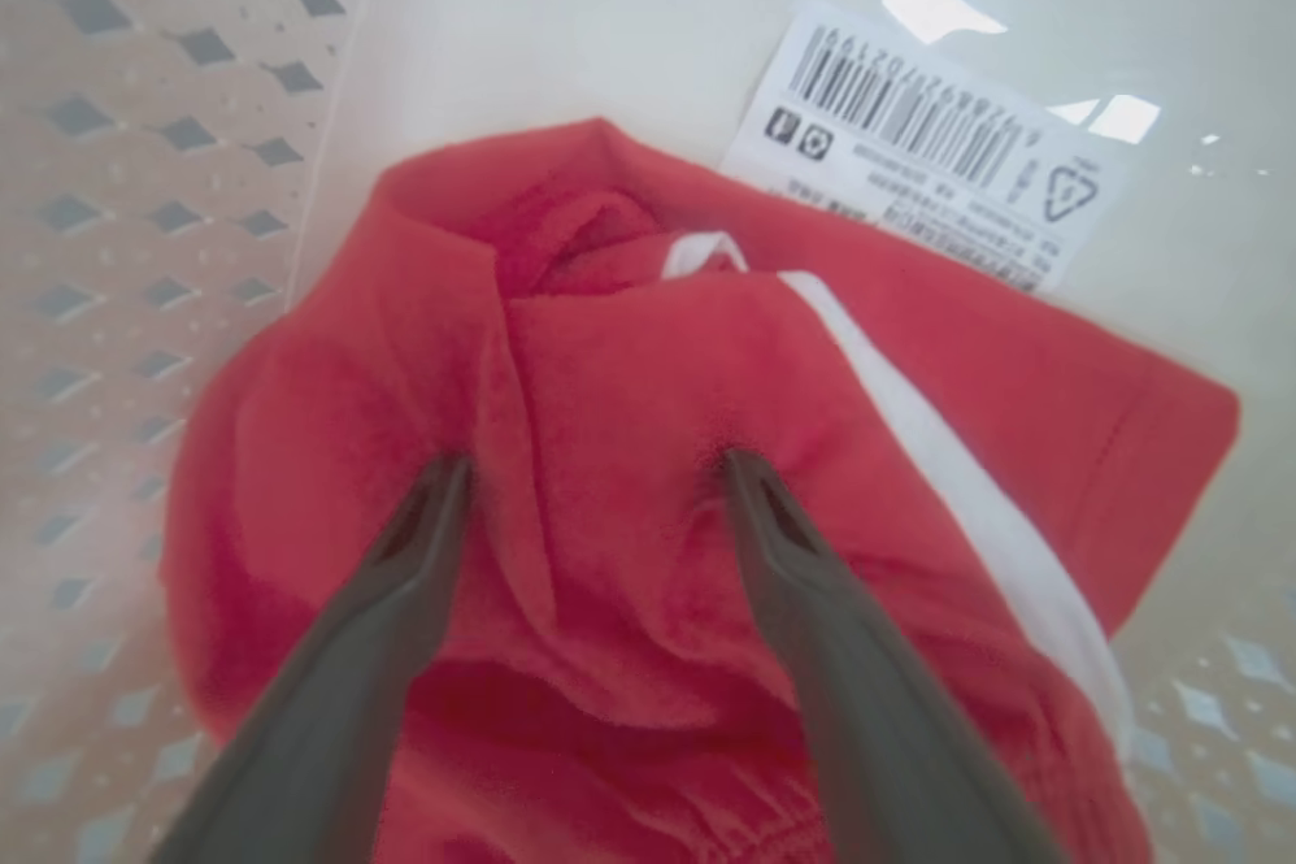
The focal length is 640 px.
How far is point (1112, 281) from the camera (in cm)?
14.3
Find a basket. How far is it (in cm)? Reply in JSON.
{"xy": [40, 190], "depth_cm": 9.3}
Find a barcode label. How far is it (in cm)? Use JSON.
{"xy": [922, 138], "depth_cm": 14.1}
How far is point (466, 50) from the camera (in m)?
0.139
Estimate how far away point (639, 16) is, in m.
0.137
